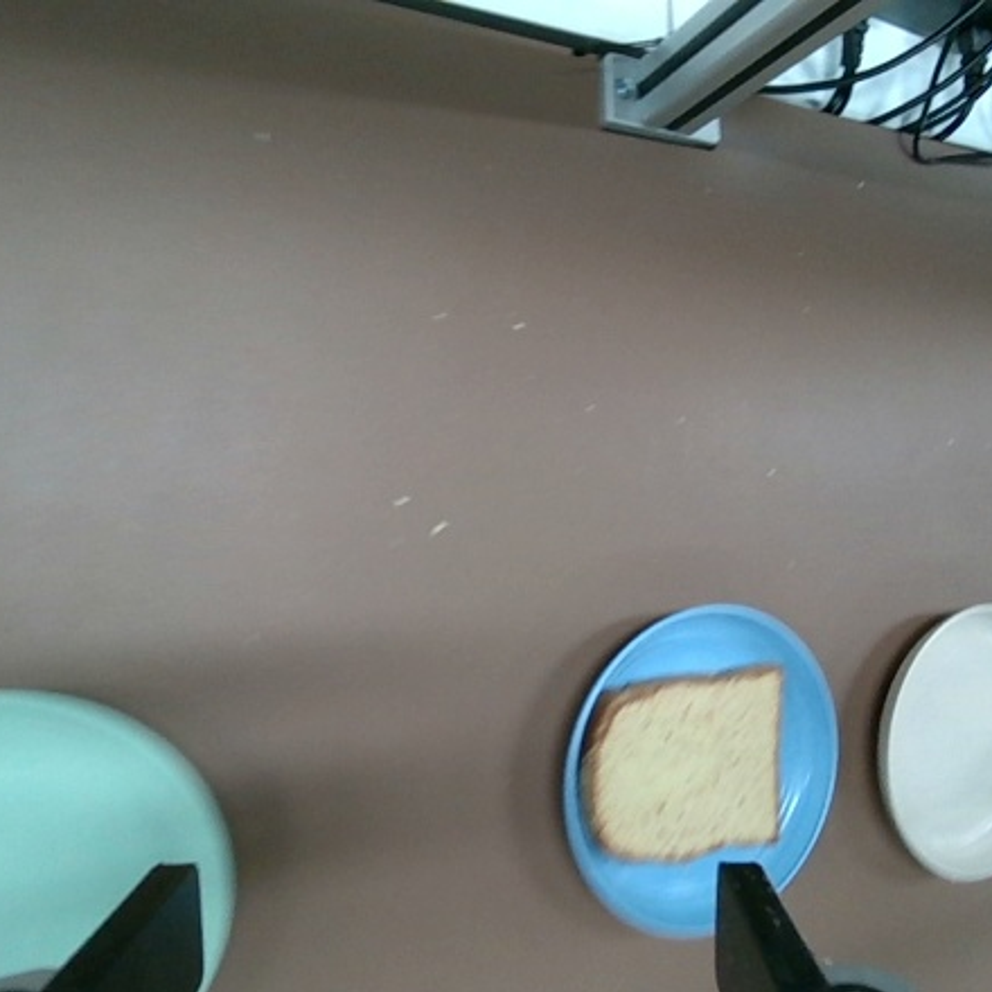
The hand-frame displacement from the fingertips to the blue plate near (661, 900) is 9.8 centimeters to the right, 18.2 centimeters down and 35.1 centimeters forward.
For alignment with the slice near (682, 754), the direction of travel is right.
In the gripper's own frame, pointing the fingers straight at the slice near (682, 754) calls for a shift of 10.9 centimeters to the right and 9.1 centimeters down.
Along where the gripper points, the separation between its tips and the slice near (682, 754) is 35.4 centimeters.
